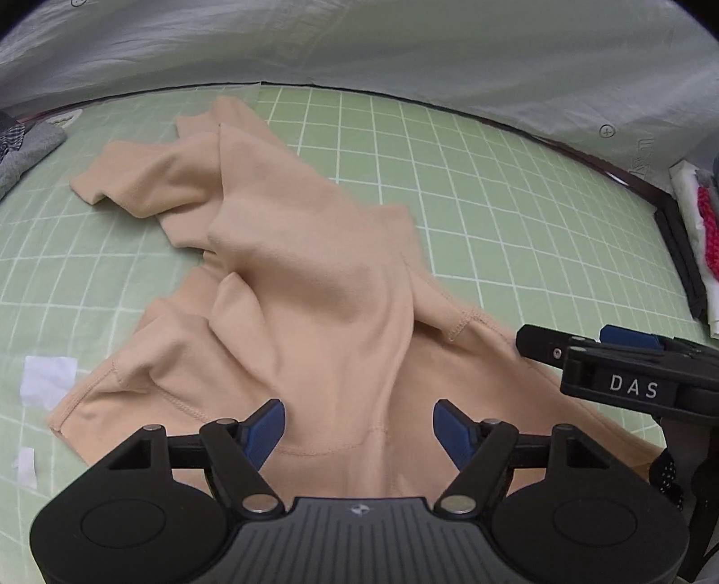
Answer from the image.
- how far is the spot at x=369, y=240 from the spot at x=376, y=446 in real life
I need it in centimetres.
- ~12.5 cm
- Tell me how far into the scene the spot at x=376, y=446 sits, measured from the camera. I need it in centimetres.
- About 15.4 cm.
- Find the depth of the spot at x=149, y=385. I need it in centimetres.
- Close to 15.3 cm.
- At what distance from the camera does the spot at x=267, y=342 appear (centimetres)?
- The spot at x=267, y=342 sits about 18.5 cm away.
